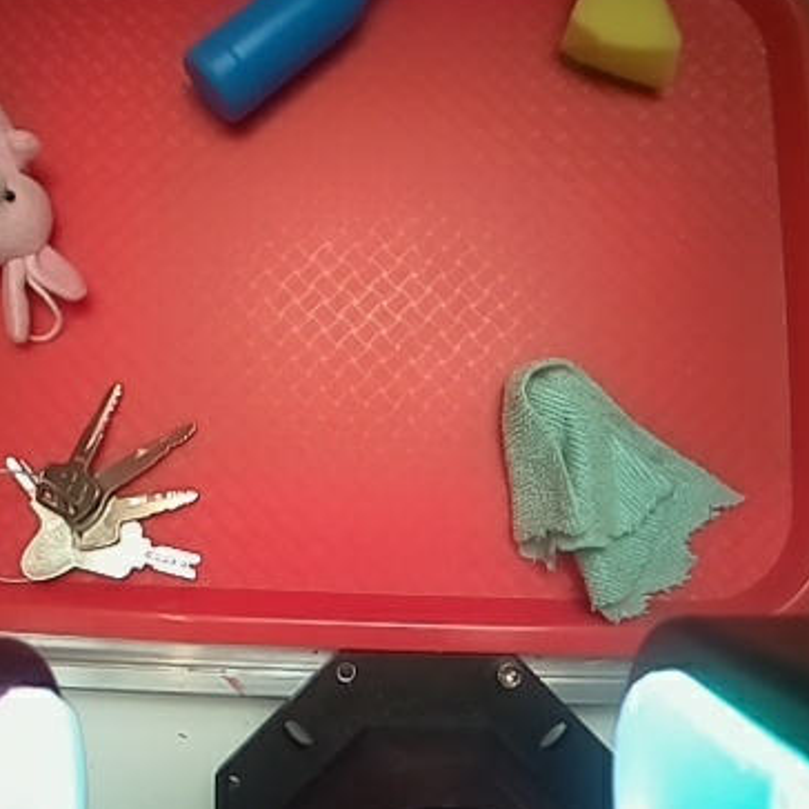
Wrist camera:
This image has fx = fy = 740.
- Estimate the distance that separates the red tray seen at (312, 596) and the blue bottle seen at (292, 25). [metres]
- Around 0.227 m
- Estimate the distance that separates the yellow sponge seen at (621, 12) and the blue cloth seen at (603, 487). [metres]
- Around 0.196 m
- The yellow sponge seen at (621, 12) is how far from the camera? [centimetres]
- Around 29.2 cm
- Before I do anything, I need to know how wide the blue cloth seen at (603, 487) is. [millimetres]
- Around 65 mm
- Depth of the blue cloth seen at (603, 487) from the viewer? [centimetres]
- Around 26.8 cm
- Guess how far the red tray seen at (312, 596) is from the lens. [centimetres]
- Around 28.7 cm
